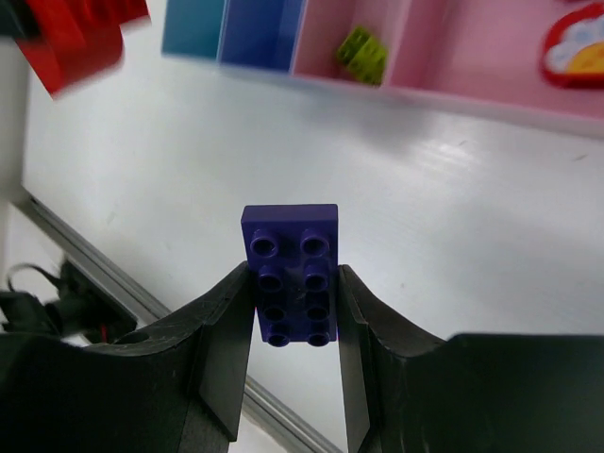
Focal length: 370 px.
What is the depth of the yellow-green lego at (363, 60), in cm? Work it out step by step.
Actual size ≈ 3.0 cm
Opposite edges: (353, 73), (379, 42)
Apparent size = sqrt((379 - 353)^2 + (73 - 42)^2) = 40 px
Distance = focal length * actual size / apparent size = 370 * 3.0 / 40 = 27.8 cm
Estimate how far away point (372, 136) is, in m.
0.321
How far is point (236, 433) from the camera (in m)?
0.109
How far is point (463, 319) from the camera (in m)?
0.302
